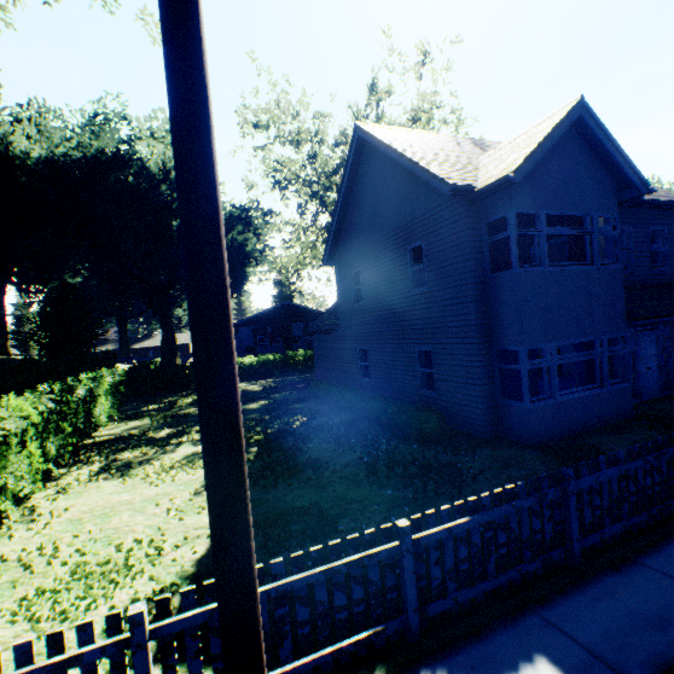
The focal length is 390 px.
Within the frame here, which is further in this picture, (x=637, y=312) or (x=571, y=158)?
(x=637, y=312)

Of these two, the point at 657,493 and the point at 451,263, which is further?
the point at 451,263

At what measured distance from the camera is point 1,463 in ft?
26.5

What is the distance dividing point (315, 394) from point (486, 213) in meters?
12.9

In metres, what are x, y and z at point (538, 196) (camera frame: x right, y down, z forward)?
(5.31, -3.71, 9.97)

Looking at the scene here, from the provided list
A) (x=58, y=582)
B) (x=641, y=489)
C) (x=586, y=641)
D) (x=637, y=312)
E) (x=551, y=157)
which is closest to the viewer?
(x=586, y=641)

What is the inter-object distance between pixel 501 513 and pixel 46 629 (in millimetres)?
5799

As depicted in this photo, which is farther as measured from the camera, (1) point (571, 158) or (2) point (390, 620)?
(1) point (571, 158)

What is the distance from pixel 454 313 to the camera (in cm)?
1133

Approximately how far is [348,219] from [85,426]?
13371mm

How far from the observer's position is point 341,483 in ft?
28.2

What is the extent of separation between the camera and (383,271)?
15.2 m

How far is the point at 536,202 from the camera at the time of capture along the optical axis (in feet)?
32.6

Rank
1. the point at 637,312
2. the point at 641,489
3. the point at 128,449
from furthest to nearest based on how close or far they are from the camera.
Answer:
the point at 128,449
the point at 637,312
the point at 641,489

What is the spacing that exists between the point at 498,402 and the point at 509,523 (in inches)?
258

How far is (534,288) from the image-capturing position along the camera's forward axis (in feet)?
32.4

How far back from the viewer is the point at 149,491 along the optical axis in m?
9.40

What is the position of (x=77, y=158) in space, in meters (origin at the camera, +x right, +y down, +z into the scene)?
(-21.58, -14.90, 33.09)

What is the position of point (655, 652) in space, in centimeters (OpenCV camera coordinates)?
(301, 298, 355)

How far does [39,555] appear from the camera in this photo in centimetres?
688

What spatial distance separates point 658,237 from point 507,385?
942 cm

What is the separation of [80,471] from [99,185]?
105 feet

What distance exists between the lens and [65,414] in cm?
1214
